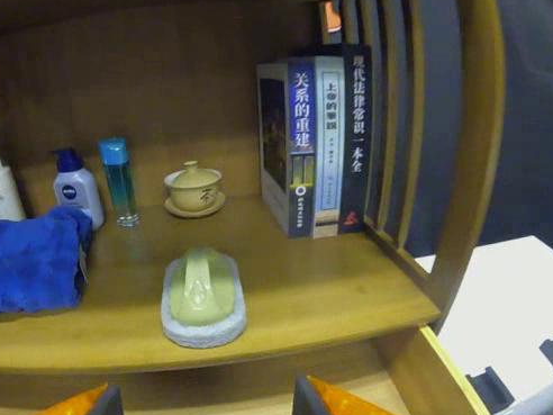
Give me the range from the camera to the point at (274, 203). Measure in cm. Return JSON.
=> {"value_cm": 53.3}
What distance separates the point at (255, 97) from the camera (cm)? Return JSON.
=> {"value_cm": 55.0}
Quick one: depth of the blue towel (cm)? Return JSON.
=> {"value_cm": 29.7}
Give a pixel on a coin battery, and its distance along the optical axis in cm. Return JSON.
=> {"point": null, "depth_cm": null}
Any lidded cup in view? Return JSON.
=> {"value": true}
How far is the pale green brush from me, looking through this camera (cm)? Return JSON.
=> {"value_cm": 29.0}
